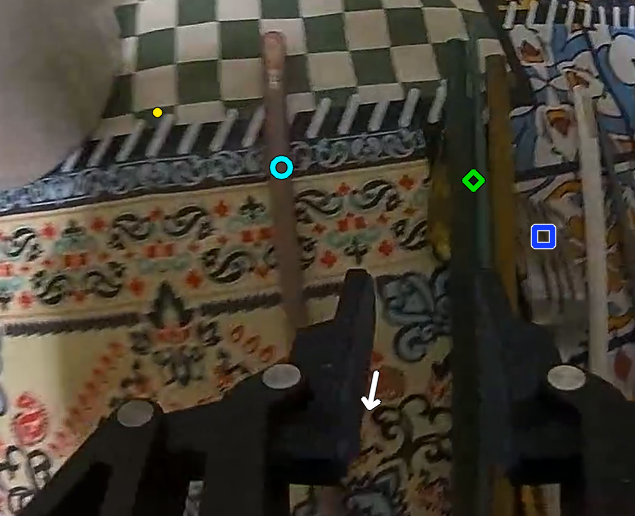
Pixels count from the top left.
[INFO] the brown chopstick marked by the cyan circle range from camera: 14 cm
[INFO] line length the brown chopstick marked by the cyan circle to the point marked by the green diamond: 6 cm
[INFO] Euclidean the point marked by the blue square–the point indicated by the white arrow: 8 cm
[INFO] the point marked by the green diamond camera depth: 13 cm
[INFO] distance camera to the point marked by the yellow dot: 14 cm
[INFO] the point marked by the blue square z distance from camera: 15 cm
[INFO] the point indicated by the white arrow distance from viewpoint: 14 cm
